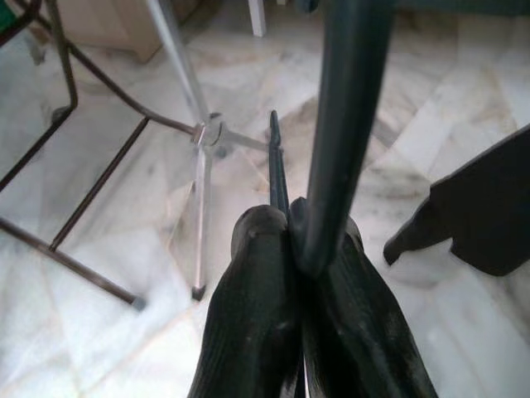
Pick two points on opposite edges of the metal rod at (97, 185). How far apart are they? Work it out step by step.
Physical size ~ 39.0 cm
Endpoints: (50, 249), (148, 118)
Apparent size = sqrt((148 - 50)**2 + (249 - 118)**2) = 164 px
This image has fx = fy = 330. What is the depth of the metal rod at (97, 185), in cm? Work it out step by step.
Distance from the camera = focal length * physical size / apparent size = 330 * 39.0 / 164 = 78.5 cm
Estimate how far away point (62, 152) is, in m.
0.97
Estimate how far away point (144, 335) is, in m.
0.68
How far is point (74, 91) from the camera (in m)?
0.85
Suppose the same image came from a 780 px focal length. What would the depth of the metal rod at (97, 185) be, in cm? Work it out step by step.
Distance from the camera = focal length * physical size / apparent size = 780 * 39.0 / 164 = 185.5 cm
